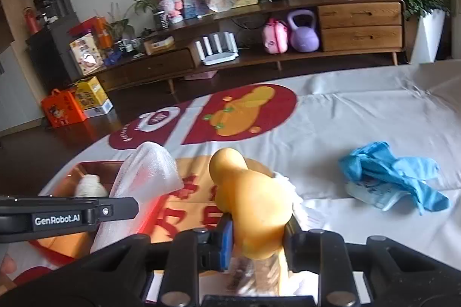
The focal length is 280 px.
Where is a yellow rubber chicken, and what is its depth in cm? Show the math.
Position in the image: (260, 207)
Edge pixels: (225, 212), (280, 186)
Span in the image = √((280 − 225)² + (212 − 186)²) = 61 px
Real span ≈ 2.9 cm
Distance = focal length × real span ÷ span in the image = 280 × 2.9 ÷ 61 = 13.3 cm
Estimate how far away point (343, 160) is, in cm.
35.1
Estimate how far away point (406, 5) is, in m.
1.306
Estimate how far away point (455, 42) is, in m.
1.407
